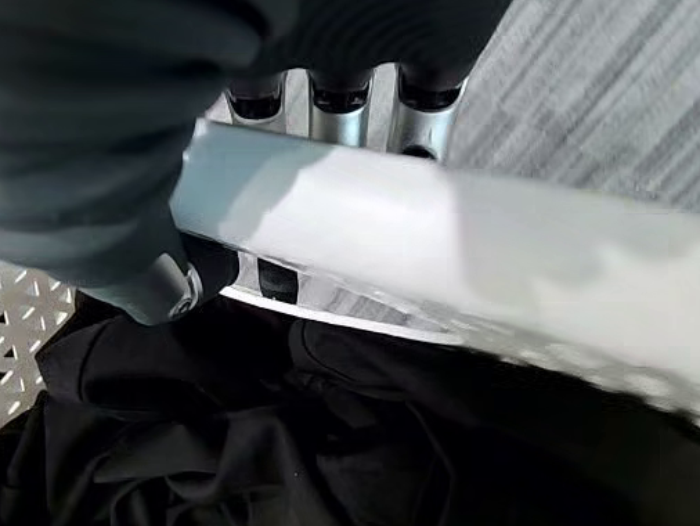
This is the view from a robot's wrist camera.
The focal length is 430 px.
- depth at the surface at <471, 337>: 0.115 m
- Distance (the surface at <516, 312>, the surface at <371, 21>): 0.056 m
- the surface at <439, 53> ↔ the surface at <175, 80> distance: 0.057 m
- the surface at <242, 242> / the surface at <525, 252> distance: 0.057 m
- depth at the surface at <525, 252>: 0.085 m
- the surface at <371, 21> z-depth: 0.072 m
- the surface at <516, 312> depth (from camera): 0.087 m
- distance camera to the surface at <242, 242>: 0.098 m
